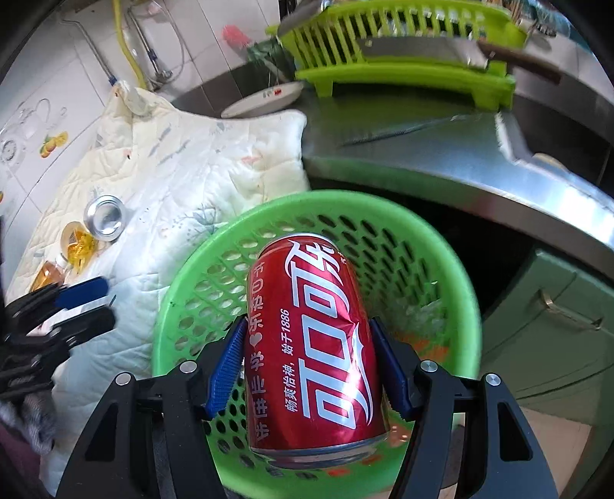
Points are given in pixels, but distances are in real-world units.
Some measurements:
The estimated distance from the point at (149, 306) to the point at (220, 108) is 69 centimeters.
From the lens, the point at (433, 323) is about 17 centimeters away.
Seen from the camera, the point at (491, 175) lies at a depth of 15 centimeters.
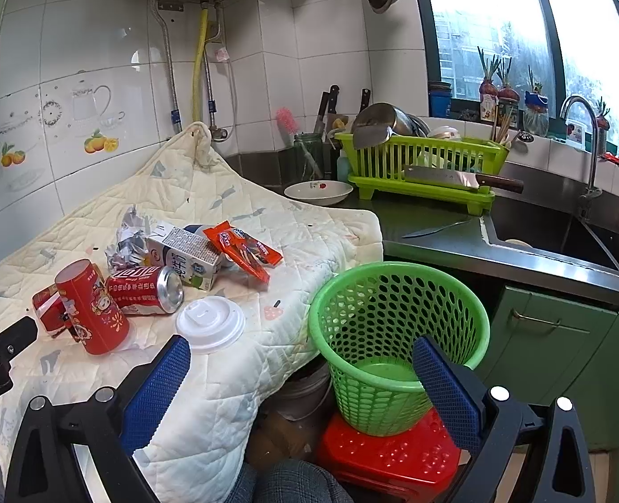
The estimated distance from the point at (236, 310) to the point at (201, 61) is 73 centimeters.
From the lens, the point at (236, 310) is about 32 centimeters away.
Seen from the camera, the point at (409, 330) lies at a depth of 51 centimeters.
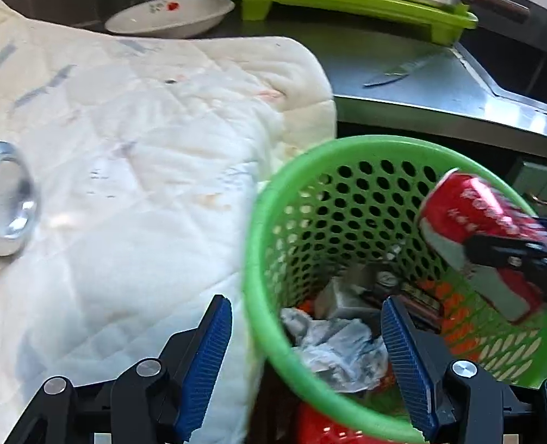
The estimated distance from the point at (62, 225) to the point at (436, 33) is 54 centimeters.
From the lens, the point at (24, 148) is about 23 centimeters away.
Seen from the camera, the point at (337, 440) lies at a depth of 34 centimeters.
